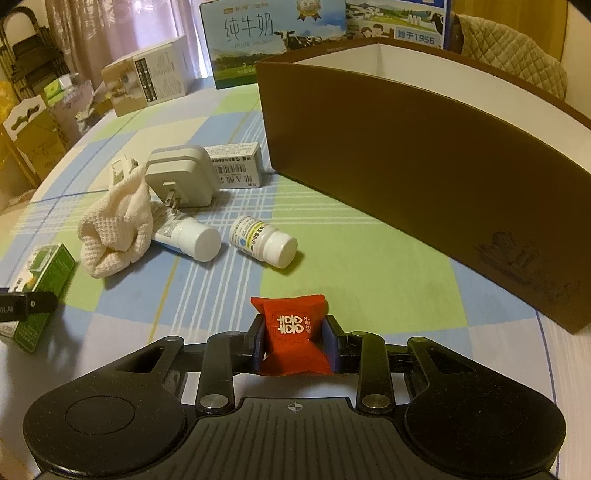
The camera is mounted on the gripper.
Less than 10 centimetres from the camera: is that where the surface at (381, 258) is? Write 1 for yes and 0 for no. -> 0
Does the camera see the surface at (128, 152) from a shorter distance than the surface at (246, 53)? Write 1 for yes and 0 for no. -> 1
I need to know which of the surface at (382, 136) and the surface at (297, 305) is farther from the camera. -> the surface at (382, 136)
